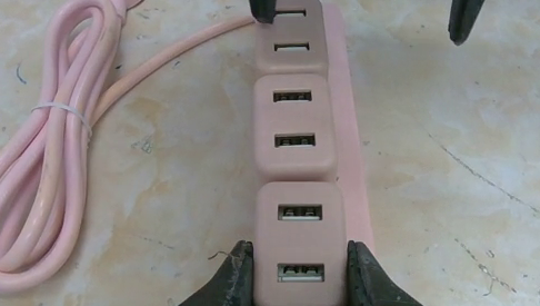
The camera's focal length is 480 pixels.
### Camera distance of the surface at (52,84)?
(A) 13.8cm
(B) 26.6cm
(B)

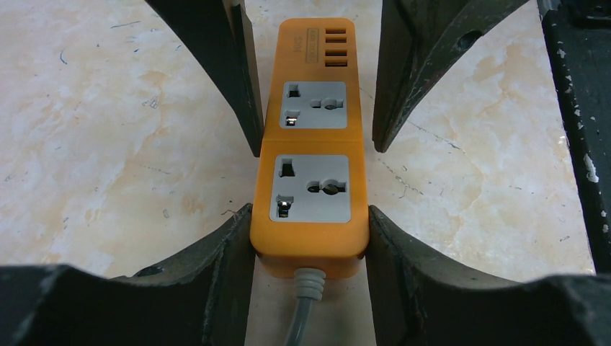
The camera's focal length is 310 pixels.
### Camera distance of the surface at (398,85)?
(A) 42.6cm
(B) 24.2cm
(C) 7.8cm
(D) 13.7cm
(D)

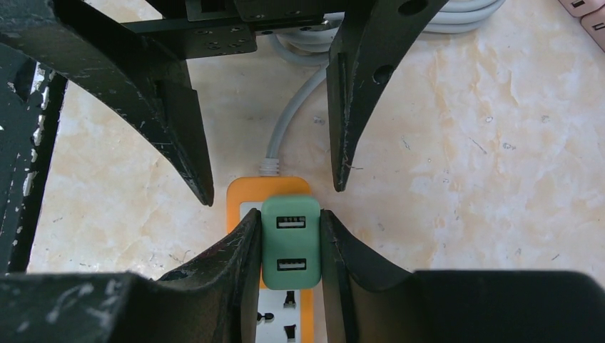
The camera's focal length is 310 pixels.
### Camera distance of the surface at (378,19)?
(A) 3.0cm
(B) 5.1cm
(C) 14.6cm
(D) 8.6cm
(D)

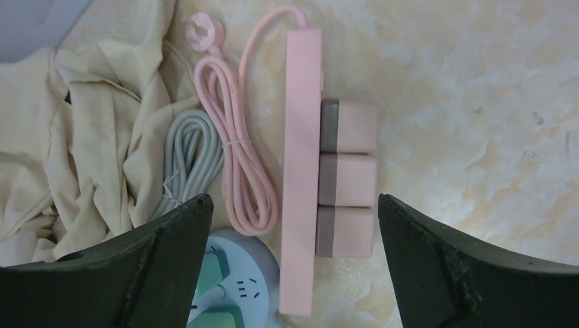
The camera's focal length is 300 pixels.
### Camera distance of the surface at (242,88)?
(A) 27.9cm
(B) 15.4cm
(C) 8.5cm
(A)

